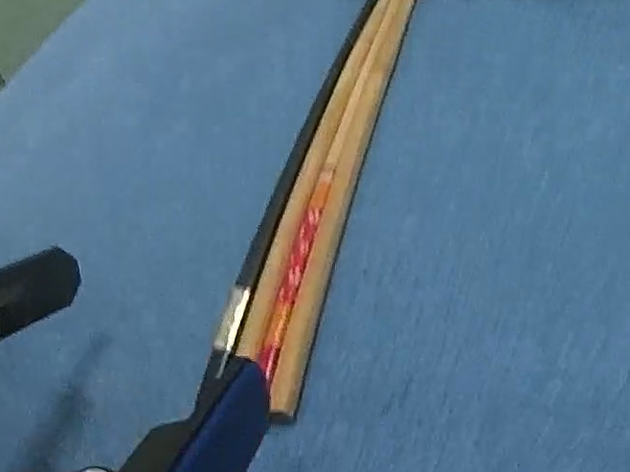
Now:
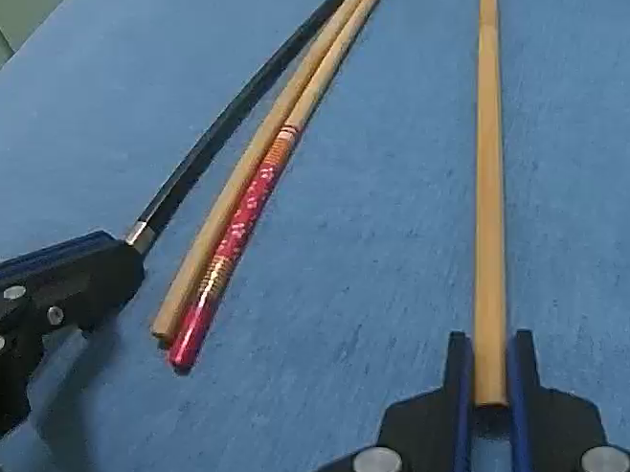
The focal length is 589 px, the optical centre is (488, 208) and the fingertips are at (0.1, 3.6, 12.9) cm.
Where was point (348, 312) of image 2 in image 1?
[399, 360]
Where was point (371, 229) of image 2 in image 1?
[416, 275]
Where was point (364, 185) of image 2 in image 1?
[405, 230]
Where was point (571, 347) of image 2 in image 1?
[620, 390]
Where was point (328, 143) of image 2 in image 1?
[365, 187]
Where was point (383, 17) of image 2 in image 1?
[406, 57]
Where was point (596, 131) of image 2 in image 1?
[626, 174]
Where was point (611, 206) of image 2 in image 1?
out of view
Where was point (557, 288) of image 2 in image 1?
[603, 332]
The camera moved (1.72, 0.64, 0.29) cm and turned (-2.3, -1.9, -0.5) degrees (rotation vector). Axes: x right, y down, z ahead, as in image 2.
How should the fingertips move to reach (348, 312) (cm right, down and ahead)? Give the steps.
In image 1: (399, 360)
Lens distortion: small
Without the rotation = (399, 360) rotated by (2.3, 1.9, 0.5) degrees = (418, 334)
Parallax in x = 418 - 348 = 70 px
Pixels from centre = 418 - 488 = -70 px
Depth = (focal length * move right - pixels from centre * move ahead) / parallax = (589 * 1.72 - (-70) * 0.29) / 70 = (1013.08 - (-20.3)) / 70 = 1033.38 / 70 = 14.8 cm
Right of the camera = (x - centre x) * depth / focal length = (348 - 488) * 14.8 / 589 = -3.5 cm
Down from the camera = (y - centre y) * depth / focal length = (312 - 208) * 14.8 / 589 = 2.6 cm
Offset = (right, down, depth) - fingertips = (-3.5, 2.6, 14.8) - (0.1, 3.6, 12.9) = (-3.6, -1.0, 1.9) cm
Would closing now pinch that exact spot? no
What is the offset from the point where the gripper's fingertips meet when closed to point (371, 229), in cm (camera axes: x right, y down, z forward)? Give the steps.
In image 1: (416, 275)
Lens distortion: small
Without the rotation = (416, 275) rotated by (2.3, 1.9, 0.5) degrees = (436, 250)
Parallax in x = 436 - 371 = 65 px
Pixels from centre = 436 - 488 = -52 px
Depth = (focal length * move right - pixels from centre * move ahead) / parallax = (589 * 1.72 - (-52) * 0.29) / 65 = (1013.08 - (-15.08)) / 65 = 1028.16 / 65 = 15.8 cm
Right of the camera = (x - centre x) * depth / focal length = (371 - 488) * 15.8 / 589 = -3.1 cm
Down from the camera = (y - centre y) * depth / focal length = (229 - 208) * 15.8 / 589 = 0.6 cm
Offset = (right, down, depth) - fingertips = (-3.1, 0.6, 15.8) - (0.1, 3.6, 12.9) = (-3.2, -3.0, 2.9) cm
Would closing now pinch that exact spot? no
